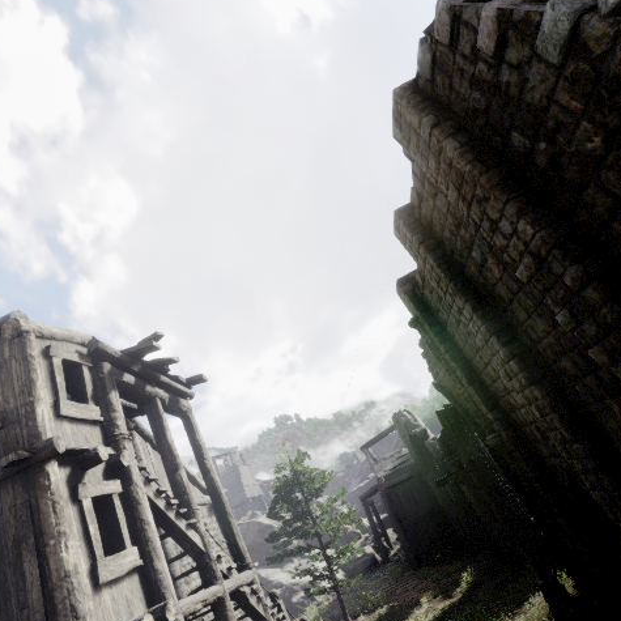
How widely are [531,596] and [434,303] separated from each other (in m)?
11.0

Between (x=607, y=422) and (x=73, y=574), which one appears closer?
(x=73, y=574)

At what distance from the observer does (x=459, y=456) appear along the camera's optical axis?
20173 mm

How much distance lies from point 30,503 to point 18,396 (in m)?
1.81

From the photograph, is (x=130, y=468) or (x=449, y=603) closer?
(x=130, y=468)

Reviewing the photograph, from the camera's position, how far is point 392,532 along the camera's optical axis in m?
39.1

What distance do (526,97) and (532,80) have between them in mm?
278

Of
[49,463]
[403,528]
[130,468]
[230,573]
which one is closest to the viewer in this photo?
[49,463]

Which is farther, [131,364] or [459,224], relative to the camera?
[131,364]

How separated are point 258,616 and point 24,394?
27.2ft

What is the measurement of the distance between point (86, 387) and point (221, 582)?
5300 millimetres

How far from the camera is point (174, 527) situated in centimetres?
911

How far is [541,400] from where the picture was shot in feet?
31.8

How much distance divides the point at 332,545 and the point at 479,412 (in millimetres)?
30705

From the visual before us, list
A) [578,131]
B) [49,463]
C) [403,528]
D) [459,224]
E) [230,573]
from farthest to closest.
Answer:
[403,528] → [230,573] → [459,224] → [49,463] → [578,131]

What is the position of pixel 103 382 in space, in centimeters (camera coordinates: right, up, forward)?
(-468, -161, 912)

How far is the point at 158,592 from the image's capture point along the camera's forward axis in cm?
732

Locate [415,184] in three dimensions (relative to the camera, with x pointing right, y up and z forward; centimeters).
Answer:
(260, 320, 1077)

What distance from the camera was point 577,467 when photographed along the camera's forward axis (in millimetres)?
9892

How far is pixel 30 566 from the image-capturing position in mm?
5710

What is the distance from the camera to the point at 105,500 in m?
7.62

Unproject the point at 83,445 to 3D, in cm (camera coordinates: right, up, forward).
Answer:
(-430, -252, 762)

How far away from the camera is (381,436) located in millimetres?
34787
